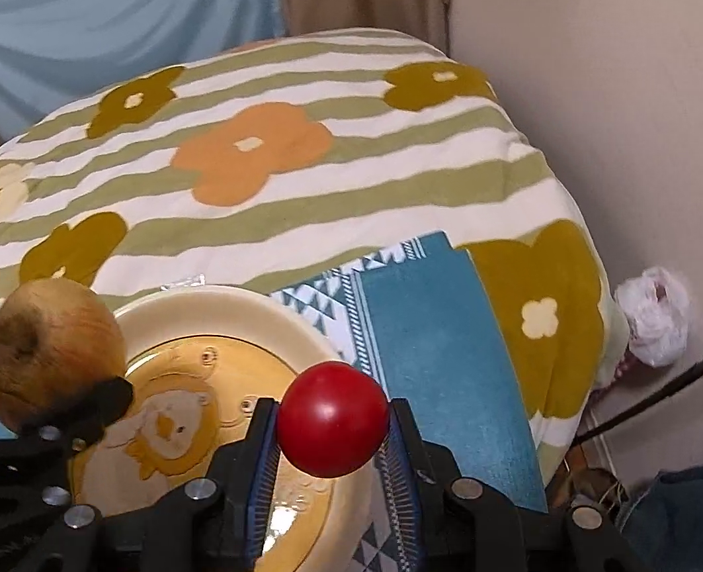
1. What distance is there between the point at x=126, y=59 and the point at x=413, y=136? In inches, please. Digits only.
44.5
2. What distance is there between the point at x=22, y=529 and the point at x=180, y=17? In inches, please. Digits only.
57.8
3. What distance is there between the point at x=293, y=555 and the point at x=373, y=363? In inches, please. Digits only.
4.4
